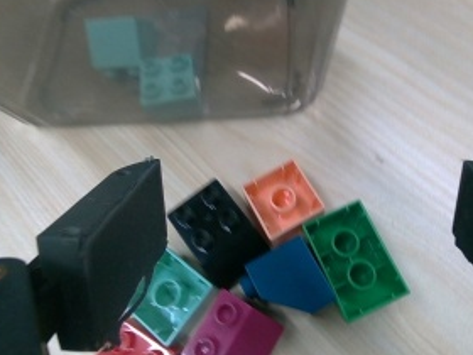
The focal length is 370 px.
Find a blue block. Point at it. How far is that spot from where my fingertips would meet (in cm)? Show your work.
Where the fingertips would meet: pixel (307, 174), depth ≈ 11.2 cm
Blue block: pixel (284, 281), depth ≈ 16.3 cm
Ahead = object depth - fingertip depth = 16.3 - 11.2 = 5.1 cm
Right of the fingertips ≈ -0.6 cm
Down from the fingertips ≈ 5.0 cm
Straight-line distance = √(ahead² + right² + down²) = √(5.1² + (-0.6)² + 5.0²) = 7.2 cm
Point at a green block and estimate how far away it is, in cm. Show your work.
Location: (358, 267)
Opposite edges: (332, 213), (377, 306)
Span in the image = √((377 - 332)² + (306 - 213)²) = 103 px
True span ≈ 4.8 cm
Depth = focal length × true span / span in the image = 370 × 4.8 / 103 = 17.2 cm
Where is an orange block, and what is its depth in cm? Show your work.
Location: (284, 202)
Opposite edges: (268, 172), (298, 229)
Span in the image = √((298 - 268)² + (229 - 172)²) = 64 px
True span ≈ 3.3 cm
Depth = focal length × true span / span in the image = 370 × 3.3 / 64 = 19.1 cm
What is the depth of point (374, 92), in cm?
23.7
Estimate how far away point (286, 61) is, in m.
0.18
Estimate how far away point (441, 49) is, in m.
0.25
